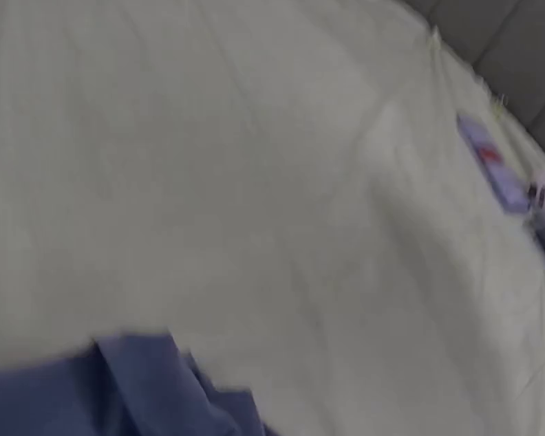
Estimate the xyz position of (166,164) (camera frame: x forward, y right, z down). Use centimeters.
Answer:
(28.4, -7.8, -4.2)

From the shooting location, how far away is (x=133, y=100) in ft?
1.03

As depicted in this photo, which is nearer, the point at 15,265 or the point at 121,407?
the point at 121,407

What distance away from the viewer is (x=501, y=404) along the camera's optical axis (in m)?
0.28

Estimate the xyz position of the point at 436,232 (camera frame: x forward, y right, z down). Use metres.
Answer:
(0.370, 0.164, 0.010)

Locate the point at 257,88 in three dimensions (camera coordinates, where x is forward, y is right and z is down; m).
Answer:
(0.394, -0.013, -0.135)

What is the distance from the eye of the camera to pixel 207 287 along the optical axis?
236 millimetres

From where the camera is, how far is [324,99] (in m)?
0.43

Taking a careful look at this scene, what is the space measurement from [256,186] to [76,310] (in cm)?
16.7

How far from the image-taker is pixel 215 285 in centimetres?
23.9

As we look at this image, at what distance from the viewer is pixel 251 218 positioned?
11.20 inches

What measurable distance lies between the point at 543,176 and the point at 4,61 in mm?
679

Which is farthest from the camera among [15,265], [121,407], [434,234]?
[434,234]

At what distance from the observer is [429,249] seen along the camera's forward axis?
1.145ft

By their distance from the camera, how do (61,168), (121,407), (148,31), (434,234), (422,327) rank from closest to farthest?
(121,407) → (61,168) → (422,327) → (434,234) → (148,31)

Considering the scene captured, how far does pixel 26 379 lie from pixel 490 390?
0.34m

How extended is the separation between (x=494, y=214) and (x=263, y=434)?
406 millimetres

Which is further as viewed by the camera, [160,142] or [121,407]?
[160,142]

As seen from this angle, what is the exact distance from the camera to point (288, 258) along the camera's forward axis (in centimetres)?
27.5

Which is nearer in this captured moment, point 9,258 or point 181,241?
point 9,258

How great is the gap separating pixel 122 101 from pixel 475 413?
1.275 feet

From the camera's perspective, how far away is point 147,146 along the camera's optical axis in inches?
11.34

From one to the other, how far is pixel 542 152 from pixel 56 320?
2.381 feet
